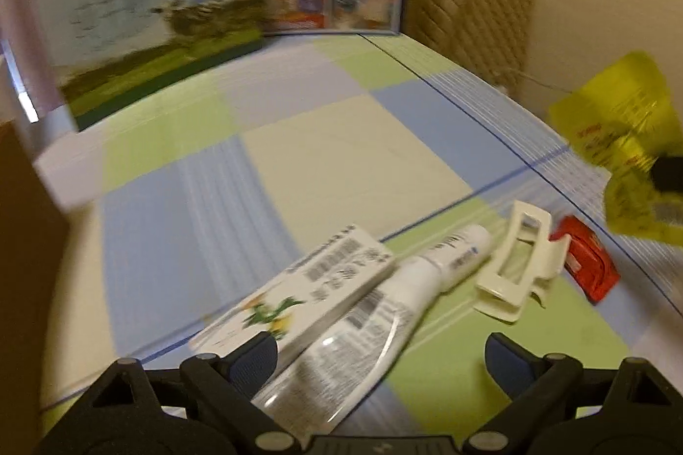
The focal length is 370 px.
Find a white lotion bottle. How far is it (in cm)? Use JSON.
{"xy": [341, 367], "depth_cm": 18.6}
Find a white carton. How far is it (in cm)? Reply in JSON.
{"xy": [298, 305], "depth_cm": 18.8}
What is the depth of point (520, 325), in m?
0.216
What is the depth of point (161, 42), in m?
0.317
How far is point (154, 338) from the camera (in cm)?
19.0
